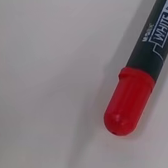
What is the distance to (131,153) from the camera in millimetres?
160

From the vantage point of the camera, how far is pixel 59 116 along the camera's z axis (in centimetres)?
16.6

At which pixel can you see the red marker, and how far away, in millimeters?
(151, 45), 181 millimeters

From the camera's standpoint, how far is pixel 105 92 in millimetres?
177

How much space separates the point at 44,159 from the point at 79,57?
6.2 cm

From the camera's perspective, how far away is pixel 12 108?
16.5 centimetres

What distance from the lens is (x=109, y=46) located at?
19.2 cm

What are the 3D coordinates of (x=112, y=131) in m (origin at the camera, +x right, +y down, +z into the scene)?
(0.014, 0.024, 0.163)

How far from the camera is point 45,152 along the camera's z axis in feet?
0.511

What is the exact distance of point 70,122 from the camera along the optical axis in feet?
0.542

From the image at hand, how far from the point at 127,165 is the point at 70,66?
6.2cm

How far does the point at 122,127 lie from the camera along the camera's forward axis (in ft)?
0.529

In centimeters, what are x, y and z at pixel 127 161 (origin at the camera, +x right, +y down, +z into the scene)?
(2.1, 3.8, 15.8)

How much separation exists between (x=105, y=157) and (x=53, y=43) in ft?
0.238
